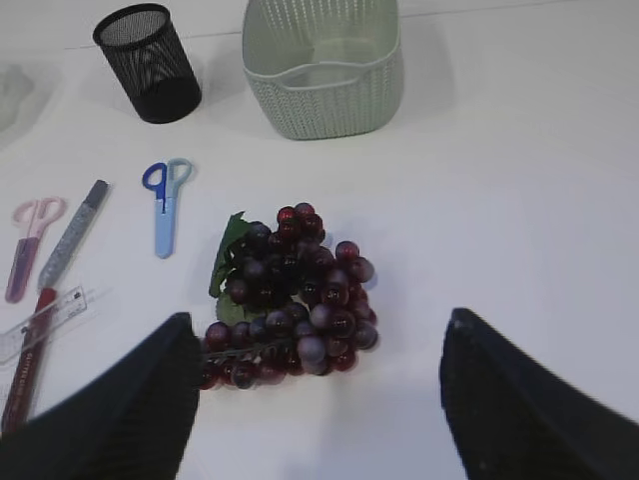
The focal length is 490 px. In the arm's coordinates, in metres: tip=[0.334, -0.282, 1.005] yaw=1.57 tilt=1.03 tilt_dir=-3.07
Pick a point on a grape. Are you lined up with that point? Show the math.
Grape: at (360, 269)
Going straight down, the gripper lands at: (356, 467)
Offset right in the image ≈ 0.013 m
Offset up in the image ≈ 0.122 m
Image right, in the arm's axes = (cos(yaw), sin(yaw)) = (cos(1.57), sin(1.57)) = (0.001, 1.000)
Image up, in the arm's axes = (-sin(yaw), cos(yaw)) = (-1.000, 0.001)
Move = offset right × image right + offset up × image up = 0.013 × (0.001, 1.000) + 0.122 × (-1.000, 0.001) = (-0.122, 0.013) m
Target = tip + move = (0.334, -0.282) + (-0.122, 0.013) = (0.212, -0.269) m
Length of the move = √((-0.122)² + 0.013²) = 0.123 m
Lined up (within 0.02 m)? 0.123 ≥ 0.02, so no
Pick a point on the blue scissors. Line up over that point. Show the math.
Blue scissors: at (170, 184)
Going straight down, the gripper lands at: (356, 467)
Offset right in the image ≈ -0.172 m
Offset up in the image ≈ 0.267 m
Image right, in the arm's axes = (cos(yaw), sin(yaw)) = (cos(1.57), sin(1.57)) = (0.001, 1.000)
Image up, in the arm's axes = (-sin(yaw), cos(yaw)) = (-1.000, 0.001)
Move = offset right × image right + offset up × image up = -0.172 × (0.001, 1.000) + 0.267 × (-1.000, 0.001) = (-0.267, -0.172) m
Target = tip + move = (0.334, -0.282) + (-0.267, -0.172) = (0.067, -0.454) m
Length of the move = √((-0.267)² + (-0.172)²) = 0.318 m
Lined up before moving (within 0.02 m)? 0.318 ≥ 0.02, so no
